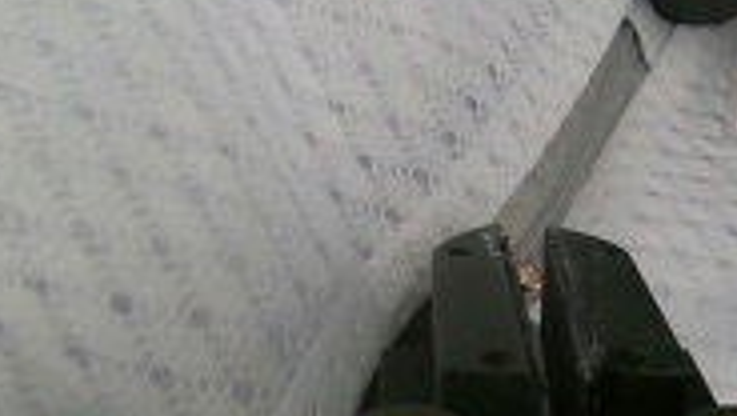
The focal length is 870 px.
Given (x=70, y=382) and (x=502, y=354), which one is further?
(x=70, y=382)

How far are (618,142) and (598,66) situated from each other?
0.048 feet

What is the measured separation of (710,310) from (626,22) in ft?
0.189

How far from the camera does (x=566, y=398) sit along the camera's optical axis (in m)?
0.083

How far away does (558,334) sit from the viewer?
9.0 cm

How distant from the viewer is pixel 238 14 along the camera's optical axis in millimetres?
126

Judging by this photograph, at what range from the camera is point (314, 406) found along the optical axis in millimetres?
99

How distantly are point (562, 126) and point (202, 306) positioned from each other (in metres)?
0.069

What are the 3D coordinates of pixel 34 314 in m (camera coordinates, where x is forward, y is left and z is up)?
(0.101, 0.038, -0.012)

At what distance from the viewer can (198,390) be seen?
10.8 centimetres

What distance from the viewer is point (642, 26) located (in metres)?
0.166

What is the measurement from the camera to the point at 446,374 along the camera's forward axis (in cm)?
7.8

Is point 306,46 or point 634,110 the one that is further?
point 634,110

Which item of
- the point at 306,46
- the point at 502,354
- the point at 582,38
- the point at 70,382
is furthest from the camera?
the point at 582,38

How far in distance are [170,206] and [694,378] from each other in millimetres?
67

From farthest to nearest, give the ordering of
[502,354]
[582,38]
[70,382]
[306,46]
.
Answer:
[582,38]
[306,46]
[70,382]
[502,354]

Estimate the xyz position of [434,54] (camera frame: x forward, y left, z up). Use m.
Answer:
(0.140, -0.011, 0.024)

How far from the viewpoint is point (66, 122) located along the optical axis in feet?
0.361

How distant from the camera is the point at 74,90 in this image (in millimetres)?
112

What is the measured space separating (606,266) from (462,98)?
5.1 centimetres

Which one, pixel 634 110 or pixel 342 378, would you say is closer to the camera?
pixel 342 378

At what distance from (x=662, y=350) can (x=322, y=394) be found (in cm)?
4.0

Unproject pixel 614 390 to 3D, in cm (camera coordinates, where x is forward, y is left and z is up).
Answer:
(7.5, -2.2, -1.6)
